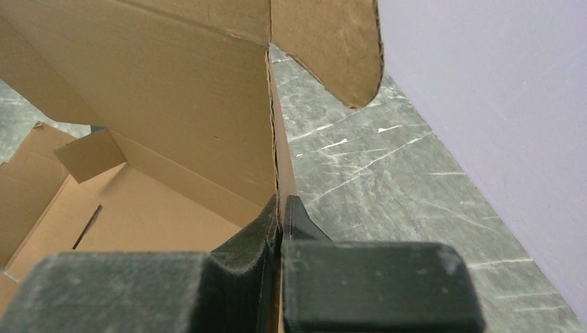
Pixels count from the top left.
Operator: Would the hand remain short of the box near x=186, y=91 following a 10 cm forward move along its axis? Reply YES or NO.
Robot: NO
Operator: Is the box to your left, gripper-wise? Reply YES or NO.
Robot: YES
